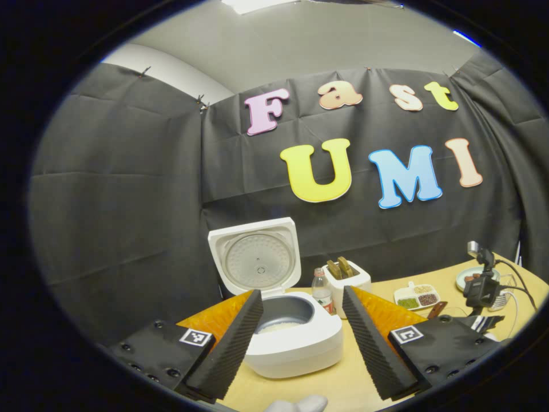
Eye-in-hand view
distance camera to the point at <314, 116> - 911 millimeters
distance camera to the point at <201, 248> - 993 millimeters
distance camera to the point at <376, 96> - 767 millimeters
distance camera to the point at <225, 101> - 1133 millimeters
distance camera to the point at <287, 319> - 511 millimeters
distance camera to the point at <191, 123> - 1076 millimeters
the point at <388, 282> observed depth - 674 millimeters
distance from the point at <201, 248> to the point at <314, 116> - 1083 millimeters
